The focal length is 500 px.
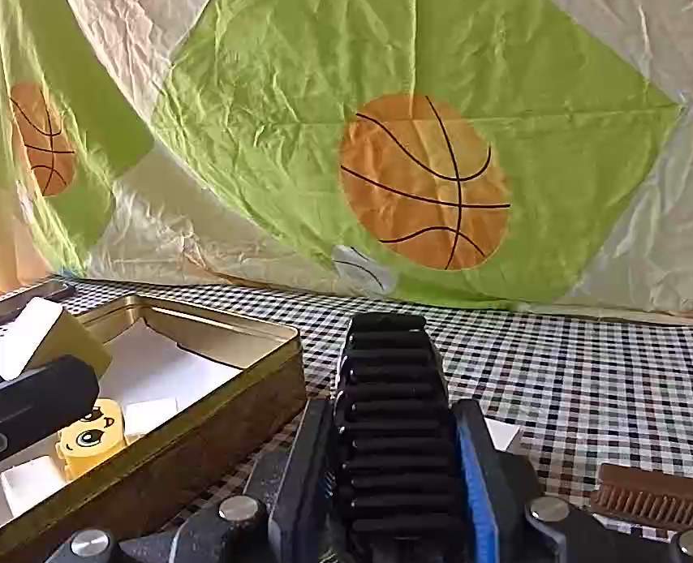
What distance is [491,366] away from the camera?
1.205 feet

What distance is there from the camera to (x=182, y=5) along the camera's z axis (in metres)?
0.45

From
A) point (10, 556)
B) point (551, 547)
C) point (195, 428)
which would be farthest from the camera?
point (195, 428)

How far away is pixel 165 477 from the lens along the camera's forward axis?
21.8 centimetres

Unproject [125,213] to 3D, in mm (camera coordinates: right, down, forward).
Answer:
(-272, -82, 565)

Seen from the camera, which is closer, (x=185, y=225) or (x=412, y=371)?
(x=412, y=371)

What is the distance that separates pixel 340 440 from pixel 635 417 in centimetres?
26.4

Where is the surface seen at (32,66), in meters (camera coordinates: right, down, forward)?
(-0.433, -0.289, 0.532)

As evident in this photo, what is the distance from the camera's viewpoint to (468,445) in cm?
9.6

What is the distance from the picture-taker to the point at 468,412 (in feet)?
0.35

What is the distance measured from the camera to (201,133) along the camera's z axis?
0.49m

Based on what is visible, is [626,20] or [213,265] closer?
[626,20]

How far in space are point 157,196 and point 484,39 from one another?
1.289 feet

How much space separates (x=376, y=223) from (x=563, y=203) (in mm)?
168

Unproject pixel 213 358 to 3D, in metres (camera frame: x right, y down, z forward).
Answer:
(-0.105, 0.061, 0.383)

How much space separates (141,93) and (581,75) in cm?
45.1

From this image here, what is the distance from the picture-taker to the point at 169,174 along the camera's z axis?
0.54 meters

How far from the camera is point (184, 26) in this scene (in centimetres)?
45.1

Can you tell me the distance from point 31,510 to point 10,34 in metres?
0.68

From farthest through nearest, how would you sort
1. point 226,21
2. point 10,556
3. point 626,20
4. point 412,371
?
point 226,21 → point 626,20 → point 10,556 → point 412,371

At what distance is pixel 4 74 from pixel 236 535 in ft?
2.49

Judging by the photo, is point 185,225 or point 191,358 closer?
point 191,358

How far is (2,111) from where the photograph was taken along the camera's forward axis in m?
0.58
